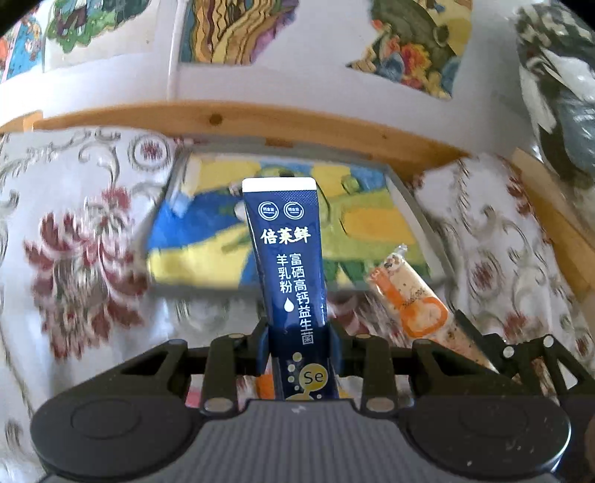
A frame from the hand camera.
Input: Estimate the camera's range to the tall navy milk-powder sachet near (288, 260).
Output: Approximately 12.5 cm
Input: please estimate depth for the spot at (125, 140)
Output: Approximately 28.3 cm
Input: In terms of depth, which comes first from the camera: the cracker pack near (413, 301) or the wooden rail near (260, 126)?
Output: The cracker pack
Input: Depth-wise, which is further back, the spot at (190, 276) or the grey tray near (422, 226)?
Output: The grey tray near (422, 226)
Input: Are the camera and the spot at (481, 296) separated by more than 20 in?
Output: No
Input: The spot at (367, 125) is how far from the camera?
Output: Approximately 41.4 cm
